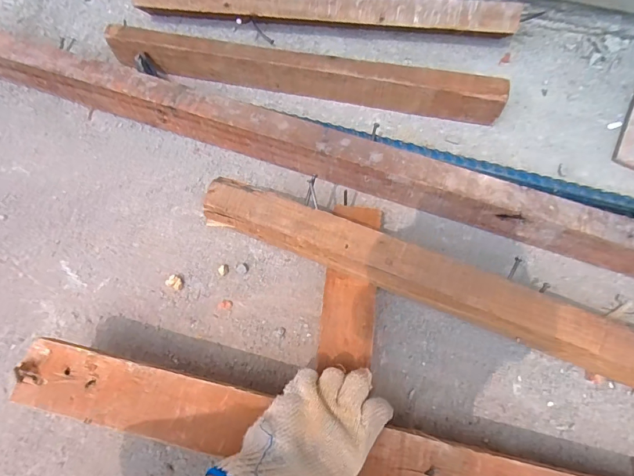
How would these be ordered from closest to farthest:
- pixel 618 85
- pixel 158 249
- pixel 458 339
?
pixel 458 339 → pixel 158 249 → pixel 618 85

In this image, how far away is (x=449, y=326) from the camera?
0.457 m

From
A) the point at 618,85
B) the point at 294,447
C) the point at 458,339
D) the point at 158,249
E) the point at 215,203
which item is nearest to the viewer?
the point at 294,447

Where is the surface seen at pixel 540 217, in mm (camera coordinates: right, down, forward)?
(237, -21, 432)

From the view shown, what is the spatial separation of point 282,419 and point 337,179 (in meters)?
0.289

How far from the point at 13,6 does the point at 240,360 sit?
640 millimetres

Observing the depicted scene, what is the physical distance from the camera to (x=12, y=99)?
563mm

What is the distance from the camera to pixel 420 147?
0.510 metres

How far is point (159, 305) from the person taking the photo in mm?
472

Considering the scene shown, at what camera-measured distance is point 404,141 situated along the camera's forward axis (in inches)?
20.40

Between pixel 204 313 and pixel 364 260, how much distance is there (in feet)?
0.671

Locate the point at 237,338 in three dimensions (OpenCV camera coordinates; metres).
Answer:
(-0.089, 0.113, 0.456)

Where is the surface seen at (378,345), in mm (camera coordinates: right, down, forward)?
(68, 119, 450)

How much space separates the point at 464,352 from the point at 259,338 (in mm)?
227

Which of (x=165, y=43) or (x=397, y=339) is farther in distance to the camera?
(x=165, y=43)

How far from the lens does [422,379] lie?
0.437 meters

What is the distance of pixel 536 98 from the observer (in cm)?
54.8

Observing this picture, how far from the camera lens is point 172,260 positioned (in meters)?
0.491

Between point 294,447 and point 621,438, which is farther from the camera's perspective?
point 621,438

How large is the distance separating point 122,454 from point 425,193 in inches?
16.70

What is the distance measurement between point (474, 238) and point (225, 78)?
0.390 metres

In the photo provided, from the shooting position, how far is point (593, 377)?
0.431 meters
